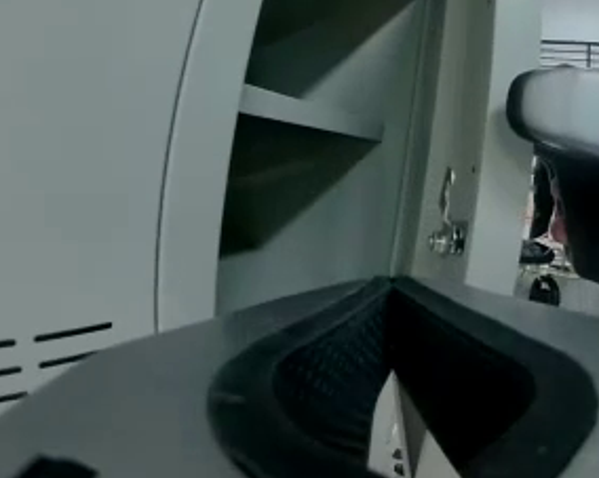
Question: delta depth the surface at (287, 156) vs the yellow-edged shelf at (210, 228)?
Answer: I can't find the yellow-edged shelf in this picture.

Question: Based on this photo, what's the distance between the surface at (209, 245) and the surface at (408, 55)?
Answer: 32.5 centimeters.

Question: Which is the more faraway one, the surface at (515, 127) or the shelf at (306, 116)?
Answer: The shelf at (306, 116).

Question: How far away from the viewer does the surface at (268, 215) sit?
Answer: 50.8 centimeters.

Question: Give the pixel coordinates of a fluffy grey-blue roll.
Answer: I can't answer that: there isn't a fluffy grey-blue roll in the photo.

